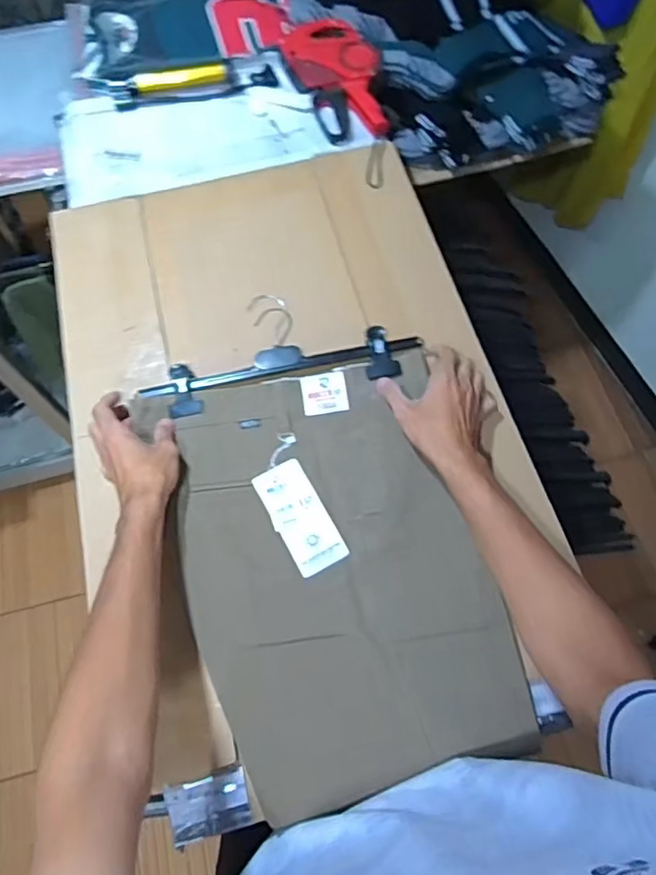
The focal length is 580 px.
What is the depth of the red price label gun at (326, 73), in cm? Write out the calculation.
Edge pixels: (278, 44), (388, 120)
Real size ≈ 20.3 cm
Apparent size = √((388 - 278)² + (120 - 44)²) = 134 px
Distance from the camera = focal length × real size / apparent size = 580 × 20.3 / 134 = 87.9 cm
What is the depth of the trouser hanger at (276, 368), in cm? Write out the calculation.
Edge pixels: (133, 398), (422, 344)
Real size ≈ 35.9 cm
Apparent size = √((422 - 133)² + (398 - 344)²) = 294 px
Distance from the camera = focal length × real size / apparent size = 580 × 35.9 / 294 = 70.8 cm
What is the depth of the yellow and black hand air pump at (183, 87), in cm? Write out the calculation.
Edge pixels: (93, 92), (274, 68)
Real size ≈ 28.5 cm
Apparent size = √((274 - 93)² + (92 - 68)²) = 183 px
Distance from the camera = focal length × real size / apparent size = 580 × 28.5 / 183 = 90.3 cm
